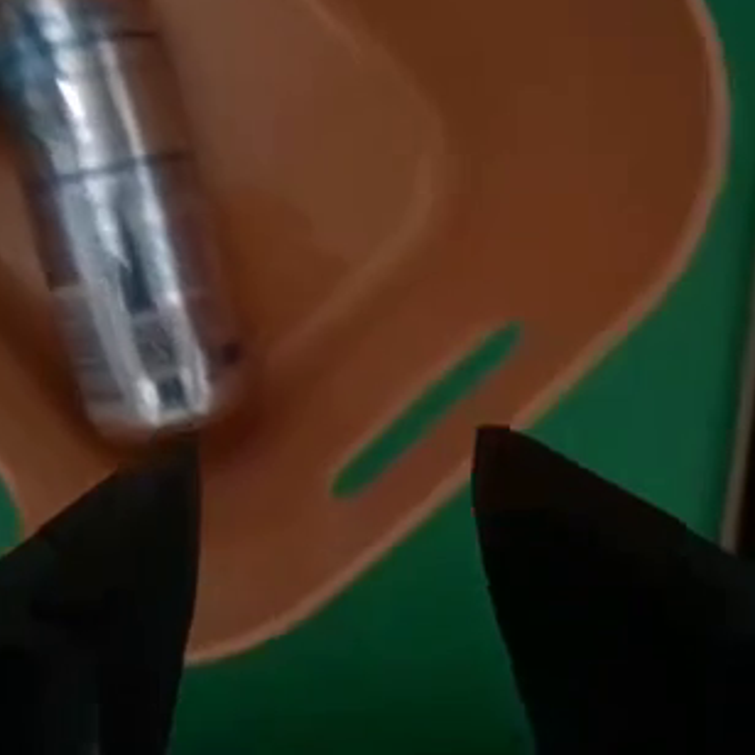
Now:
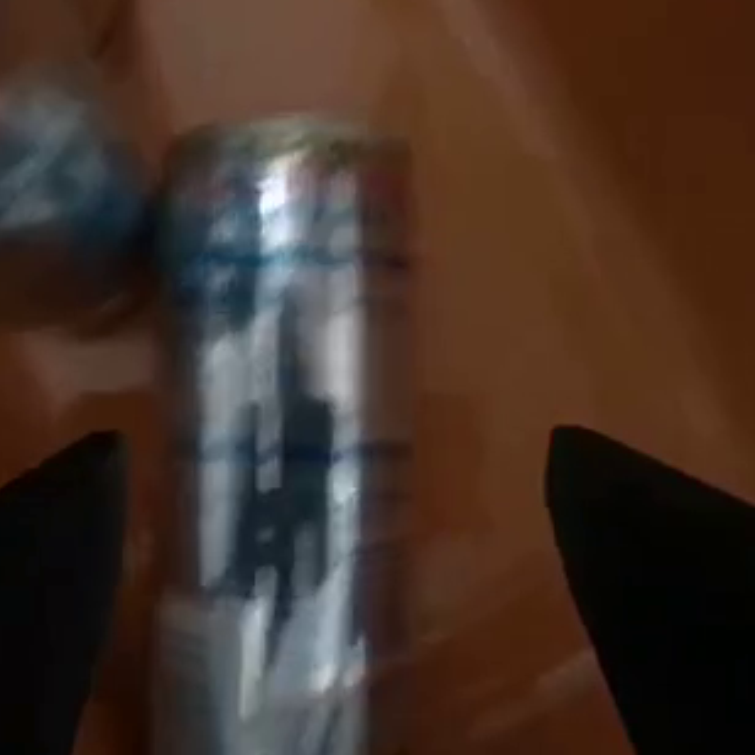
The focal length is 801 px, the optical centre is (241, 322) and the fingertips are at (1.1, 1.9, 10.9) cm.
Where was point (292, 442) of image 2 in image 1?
[102, 163]
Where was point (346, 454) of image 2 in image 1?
[140, 165]
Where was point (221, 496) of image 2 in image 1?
[67, 210]
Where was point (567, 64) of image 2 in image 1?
out of view
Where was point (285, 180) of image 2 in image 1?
out of view
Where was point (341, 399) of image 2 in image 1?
[128, 129]
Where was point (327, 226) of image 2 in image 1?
[84, 19]
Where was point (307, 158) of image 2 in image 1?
out of view
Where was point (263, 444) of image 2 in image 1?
[83, 169]
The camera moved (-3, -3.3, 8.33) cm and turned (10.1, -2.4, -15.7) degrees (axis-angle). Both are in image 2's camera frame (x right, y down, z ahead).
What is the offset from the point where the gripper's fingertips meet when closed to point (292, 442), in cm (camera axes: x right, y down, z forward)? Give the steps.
Same point in image 1: (102, 163)
Lens distortion: small
Corrected for the turn = (102, 163) rotated by (-10.1, 2.4, 15.7) degrees = (167, 279)
Disparity in y = 279 - 442 = -163 px
Pixels from centre = 279 - 322 = -43 px
Depth = (focal length × move down - pixels from centre × move ahead) / disparity = (801 × (-3.3) - (-43) × 8.33) / (-163) = (-2643.3 - (-358.19)) / (-163) = -2285.11 / (-163) = 14.0 cm
Right of the camera = (x - centre x) × depth / focal length = (292 - 241) × 14.0 / 801 = 0.9 cm
Down from the camera = (y - centre y) × depth / focal length = (442 - 322) × 14.0 / 801 = 2.1 cm
From the fingertips = (right, down, depth) - fingertips = (0.9, 2.1, 14.0) - (1.1, 1.9, 10.9) = (-0.2, 0.2, 3.1) cm
If I closed now, would that point be between the fingertips? no
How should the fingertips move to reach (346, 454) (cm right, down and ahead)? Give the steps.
Same point in image 1: (140, 165)
Lens distortion: small
Corrected for the turn = (140, 165) rotated by (-10.1, 2.4, 15.7) degrees = (201, 290)
Disparity in y = 290 - 454 = -164 px
Pixels from centre = 290 - 322 = -32 px
Depth = (focal length × move down - pixels from centre × move ahead) / disparity = (801 × (-3.3) - (-32) × 8.33) / (-164) = (-2643.3 - (-266.56)) / (-164) = -2376.74 / (-164) = 14.5 cm
Right of the camera = (x - centre x) × depth / focal length = (346 - 241) × 14.5 / 801 = 1.9 cm
Down from the camera = (y - centre y) × depth / focal length = (454 - 322) × 14.5 / 801 = 2.4 cm
From the fingertips = (right, down, depth) - fingertips = (1.9, 2.4, 14.5) - (1.1, 1.9, 10.9) = (0.8, 0.5, 3.6) cm
If I closed now, would that point be between the fingertips? no
